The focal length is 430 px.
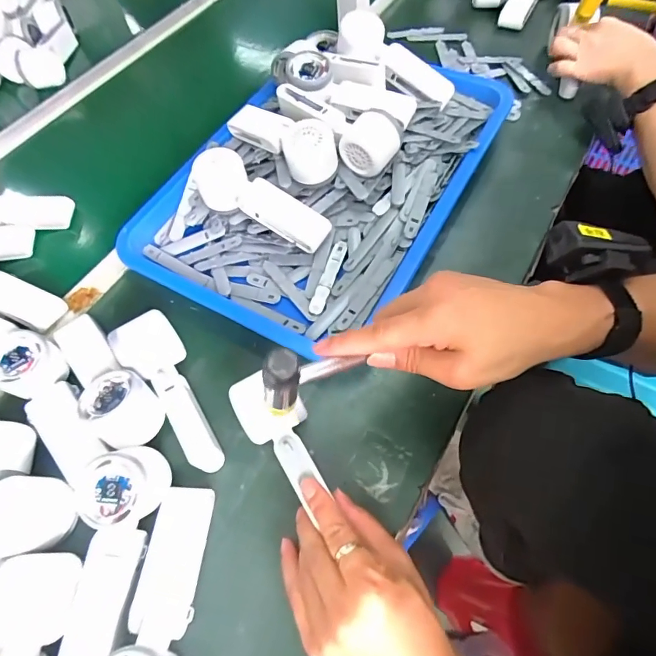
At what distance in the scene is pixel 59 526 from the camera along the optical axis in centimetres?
35.6

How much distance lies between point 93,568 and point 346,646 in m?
0.21

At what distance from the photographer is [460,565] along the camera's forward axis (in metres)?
0.90

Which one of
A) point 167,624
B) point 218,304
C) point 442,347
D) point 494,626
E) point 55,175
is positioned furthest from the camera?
point 55,175

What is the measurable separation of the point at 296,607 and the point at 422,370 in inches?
7.34

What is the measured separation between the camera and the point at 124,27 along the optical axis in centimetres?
114.2

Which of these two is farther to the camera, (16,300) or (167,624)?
(16,300)

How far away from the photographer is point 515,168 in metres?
0.55

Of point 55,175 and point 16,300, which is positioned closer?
point 16,300

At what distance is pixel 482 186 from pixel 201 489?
1.547 ft

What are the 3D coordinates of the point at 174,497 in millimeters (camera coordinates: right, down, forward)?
(-132, 146, 368)

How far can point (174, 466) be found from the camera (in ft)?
1.25

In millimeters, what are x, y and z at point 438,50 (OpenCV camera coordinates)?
(180, -455, 697)

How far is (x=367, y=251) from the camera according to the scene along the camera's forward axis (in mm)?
469

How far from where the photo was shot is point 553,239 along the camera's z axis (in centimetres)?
32.6

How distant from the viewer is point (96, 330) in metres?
0.45

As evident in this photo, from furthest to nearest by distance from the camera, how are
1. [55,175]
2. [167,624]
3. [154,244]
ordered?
[55,175] > [154,244] > [167,624]

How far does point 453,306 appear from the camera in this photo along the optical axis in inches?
11.00

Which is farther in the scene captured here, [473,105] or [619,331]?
[473,105]

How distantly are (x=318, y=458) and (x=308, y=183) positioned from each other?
1.008 ft

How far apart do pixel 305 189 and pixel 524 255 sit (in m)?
0.26

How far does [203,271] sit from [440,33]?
1.913 ft

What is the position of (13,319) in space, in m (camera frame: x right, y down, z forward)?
(-0.342, -0.010, 0.460)
